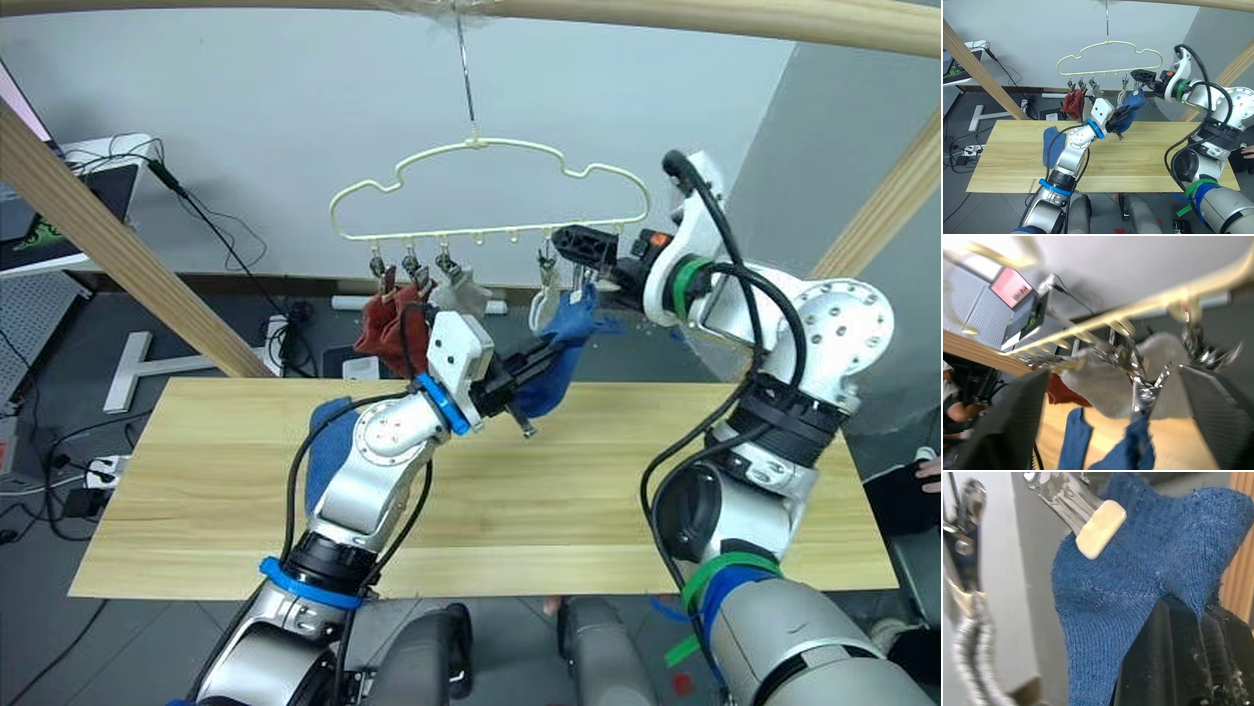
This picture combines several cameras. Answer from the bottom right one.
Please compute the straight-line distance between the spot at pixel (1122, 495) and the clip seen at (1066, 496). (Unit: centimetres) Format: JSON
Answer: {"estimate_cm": 1.9}
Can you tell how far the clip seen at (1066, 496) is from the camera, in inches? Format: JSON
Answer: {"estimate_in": 5.0}
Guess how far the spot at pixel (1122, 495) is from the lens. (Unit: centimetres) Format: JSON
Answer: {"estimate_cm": 12.4}
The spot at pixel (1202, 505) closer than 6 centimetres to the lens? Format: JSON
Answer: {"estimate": false}
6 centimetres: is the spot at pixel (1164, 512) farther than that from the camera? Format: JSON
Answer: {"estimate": true}
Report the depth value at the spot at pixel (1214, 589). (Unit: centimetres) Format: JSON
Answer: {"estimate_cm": 9.3}
